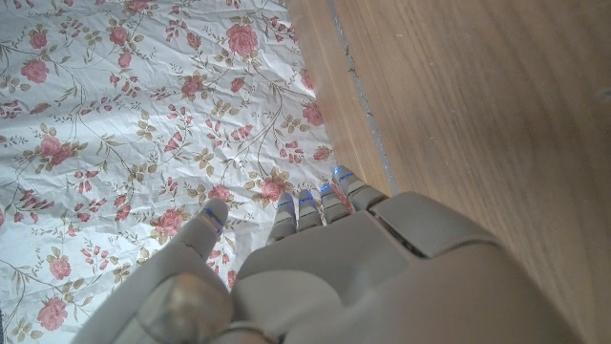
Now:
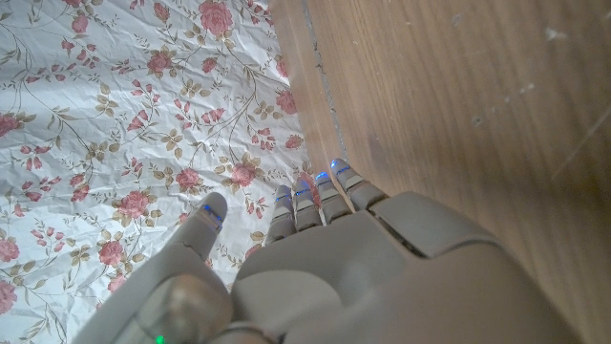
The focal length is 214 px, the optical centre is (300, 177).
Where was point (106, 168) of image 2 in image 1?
[145, 188]
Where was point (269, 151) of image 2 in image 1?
[298, 164]
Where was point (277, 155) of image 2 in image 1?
[306, 167]
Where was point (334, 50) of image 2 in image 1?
[371, 49]
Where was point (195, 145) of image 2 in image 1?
[225, 162]
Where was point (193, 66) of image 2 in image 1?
[222, 87]
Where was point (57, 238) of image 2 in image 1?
[103, 256]
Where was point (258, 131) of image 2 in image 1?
[286, 144]
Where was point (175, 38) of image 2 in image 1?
[205, 63]
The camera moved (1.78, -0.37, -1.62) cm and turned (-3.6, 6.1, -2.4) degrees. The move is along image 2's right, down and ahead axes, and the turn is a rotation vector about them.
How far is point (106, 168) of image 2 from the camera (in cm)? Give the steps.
Same point in image 1: (145, 188)
Lens distortion: small
Without the rotation = (145, 188) rotated by (3.6, -6.1, 2.4) degrees = (107, 167)
Disparity in x = 107 - 106 = 1 px, too small to triangulate
Depth by eye ≈ 48.0 cm
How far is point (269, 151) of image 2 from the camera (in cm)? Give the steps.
Same point in image 1: (298, 164)
Lens distortion: small
Without the rotation = (298, 164) rotated by (3.6, -6.1, 2.4) degrees = (276, 150)
Disparity in x = 276 - 269 = 7 px, too small to triangulate
Depth by eye ≈ 53.1 cm
